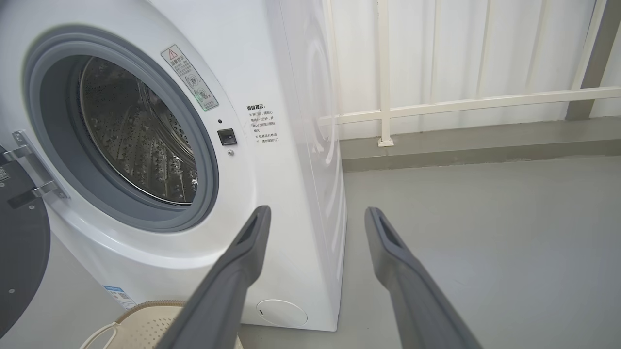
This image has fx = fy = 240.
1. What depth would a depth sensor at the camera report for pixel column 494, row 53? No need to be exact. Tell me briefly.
Pixel column 494, row 53 sits 90 centimeters from the camera.
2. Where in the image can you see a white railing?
column 460, row 104
